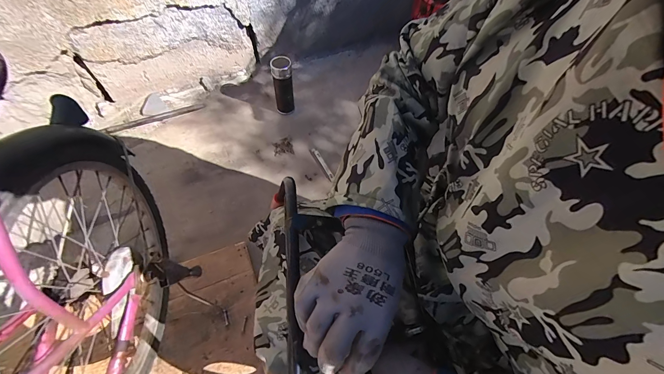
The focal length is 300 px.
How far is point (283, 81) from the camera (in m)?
1.07
